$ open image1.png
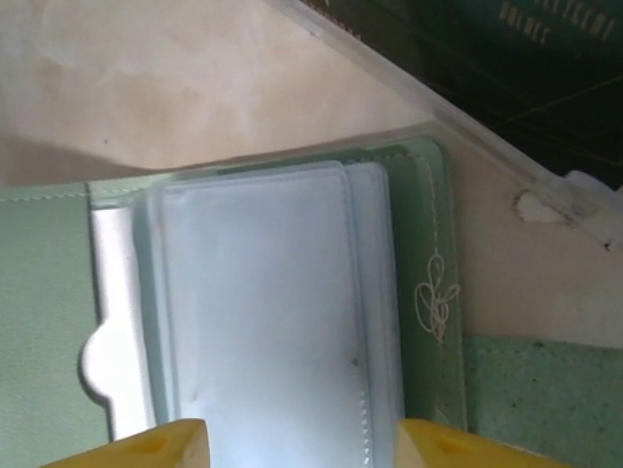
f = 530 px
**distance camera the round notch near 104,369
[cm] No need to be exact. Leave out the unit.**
15

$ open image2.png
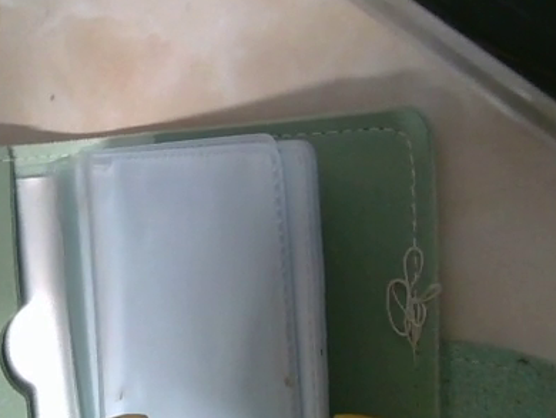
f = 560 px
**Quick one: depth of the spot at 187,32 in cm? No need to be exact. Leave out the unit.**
12

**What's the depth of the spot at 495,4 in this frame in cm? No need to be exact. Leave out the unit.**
8

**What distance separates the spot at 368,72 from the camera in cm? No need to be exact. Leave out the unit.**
11

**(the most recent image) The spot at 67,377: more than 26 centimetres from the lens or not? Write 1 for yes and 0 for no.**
0

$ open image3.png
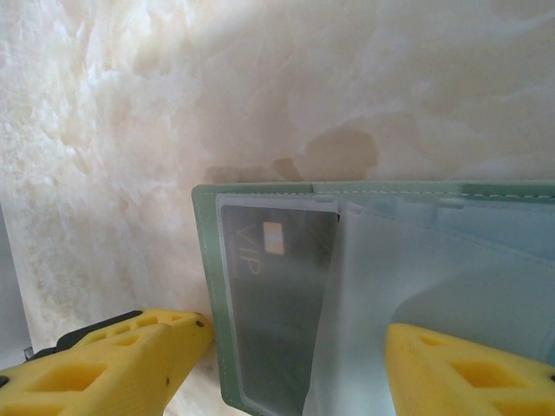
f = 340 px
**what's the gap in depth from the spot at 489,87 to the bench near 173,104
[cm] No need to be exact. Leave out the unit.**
8

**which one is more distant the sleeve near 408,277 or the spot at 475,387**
sleeve near 408,277

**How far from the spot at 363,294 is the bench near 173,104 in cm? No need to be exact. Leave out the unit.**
12

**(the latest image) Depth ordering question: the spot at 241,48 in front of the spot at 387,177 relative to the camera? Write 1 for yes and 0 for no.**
0

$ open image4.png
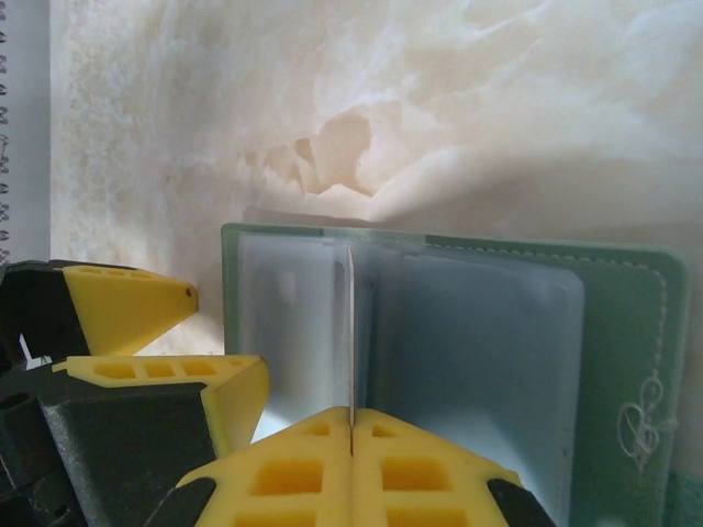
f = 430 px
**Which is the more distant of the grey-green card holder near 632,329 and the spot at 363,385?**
spot at 363,385

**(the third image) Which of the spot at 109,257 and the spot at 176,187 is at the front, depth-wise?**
spot at 176,187

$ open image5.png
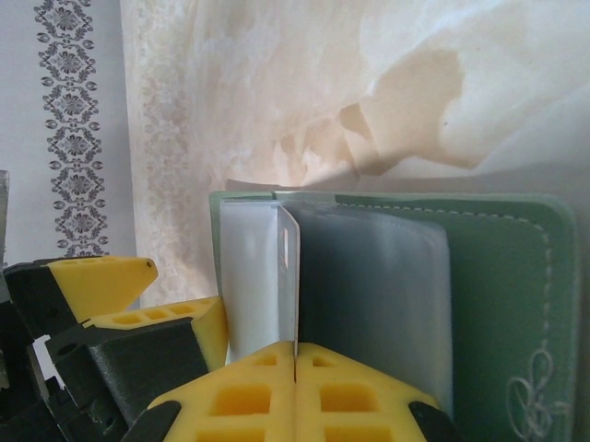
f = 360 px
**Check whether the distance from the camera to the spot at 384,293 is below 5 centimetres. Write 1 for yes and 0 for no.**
0

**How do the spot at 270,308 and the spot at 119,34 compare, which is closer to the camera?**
spot at 270,308

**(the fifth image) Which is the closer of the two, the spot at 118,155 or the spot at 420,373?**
spot at 420,373

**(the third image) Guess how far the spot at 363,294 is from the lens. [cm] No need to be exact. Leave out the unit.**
10

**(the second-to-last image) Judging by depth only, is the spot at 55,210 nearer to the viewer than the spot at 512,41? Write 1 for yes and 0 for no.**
0

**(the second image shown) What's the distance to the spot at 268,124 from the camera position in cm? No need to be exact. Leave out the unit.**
11

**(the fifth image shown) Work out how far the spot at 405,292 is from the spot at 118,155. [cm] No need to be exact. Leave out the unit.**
59

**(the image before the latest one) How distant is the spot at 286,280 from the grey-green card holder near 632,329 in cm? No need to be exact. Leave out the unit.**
11

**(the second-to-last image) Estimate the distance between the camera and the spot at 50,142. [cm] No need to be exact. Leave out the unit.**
51

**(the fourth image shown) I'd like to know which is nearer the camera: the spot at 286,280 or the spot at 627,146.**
spot at 627,146

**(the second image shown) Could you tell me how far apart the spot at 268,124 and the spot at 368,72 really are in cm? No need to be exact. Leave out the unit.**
2

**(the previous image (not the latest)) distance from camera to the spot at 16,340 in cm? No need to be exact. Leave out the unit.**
17

